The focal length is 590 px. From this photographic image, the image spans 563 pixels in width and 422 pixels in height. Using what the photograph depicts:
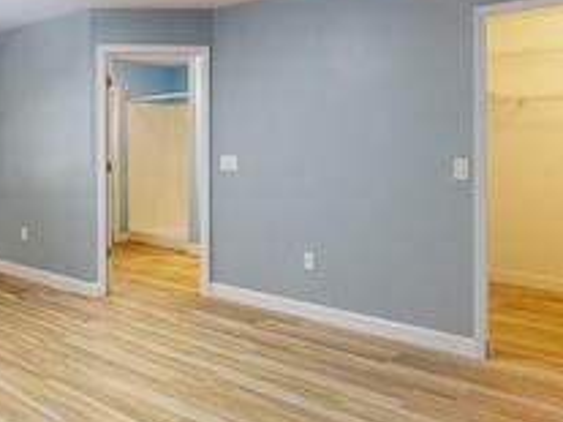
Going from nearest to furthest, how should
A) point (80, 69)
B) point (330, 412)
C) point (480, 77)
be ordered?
point (330, 412)
point (480, 77)
point (80, 69)

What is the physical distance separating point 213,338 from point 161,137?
3995 millimetres

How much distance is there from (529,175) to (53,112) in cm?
419

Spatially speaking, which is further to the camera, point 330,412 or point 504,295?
point 504,295

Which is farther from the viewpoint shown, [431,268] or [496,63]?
[496,63]

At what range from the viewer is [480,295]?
3.74 m

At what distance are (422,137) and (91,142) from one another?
255cm

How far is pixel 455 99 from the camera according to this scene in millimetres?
3703

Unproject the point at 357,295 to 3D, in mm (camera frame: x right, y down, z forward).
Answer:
(437, 526, 4191)

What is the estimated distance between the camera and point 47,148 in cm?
498

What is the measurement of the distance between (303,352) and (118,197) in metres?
4.48

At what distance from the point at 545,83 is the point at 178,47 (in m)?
3.15

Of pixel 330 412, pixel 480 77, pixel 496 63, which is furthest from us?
pixel 496 63

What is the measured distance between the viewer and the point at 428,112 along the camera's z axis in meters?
3.80

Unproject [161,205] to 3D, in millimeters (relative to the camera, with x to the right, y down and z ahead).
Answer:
(-1576, -101, 7286)

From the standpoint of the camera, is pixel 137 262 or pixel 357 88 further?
pixel 137 262

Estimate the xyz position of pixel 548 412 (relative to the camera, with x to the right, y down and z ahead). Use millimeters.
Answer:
(1159, 890, 3131)

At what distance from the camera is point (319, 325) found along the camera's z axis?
168 inches

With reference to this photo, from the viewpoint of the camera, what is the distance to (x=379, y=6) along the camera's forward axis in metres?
3.90

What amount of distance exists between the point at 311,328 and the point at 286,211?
843mm

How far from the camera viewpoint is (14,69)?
16.9 feet

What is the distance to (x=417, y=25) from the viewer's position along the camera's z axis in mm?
3778

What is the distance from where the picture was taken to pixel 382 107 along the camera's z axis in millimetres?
3971
